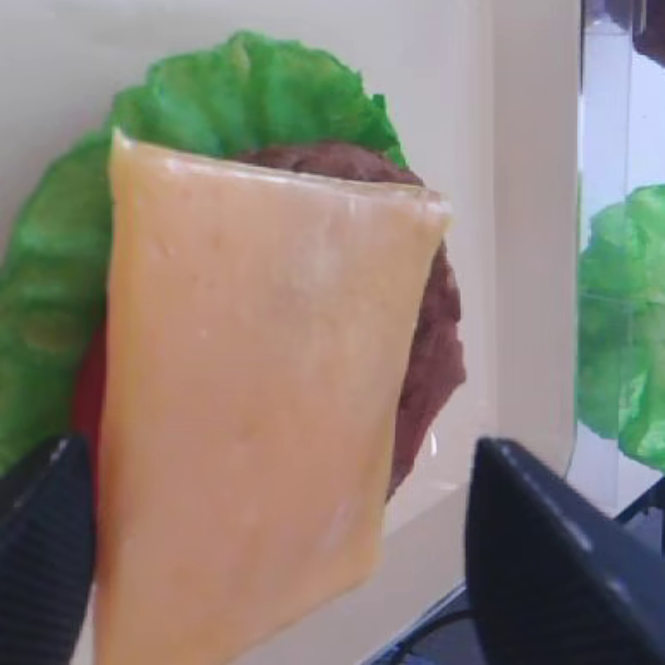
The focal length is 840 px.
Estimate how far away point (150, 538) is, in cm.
12.2
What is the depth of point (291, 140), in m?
0.182
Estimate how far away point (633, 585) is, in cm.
8.0
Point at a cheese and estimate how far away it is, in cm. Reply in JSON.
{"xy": [250, 420], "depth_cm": 13.1}
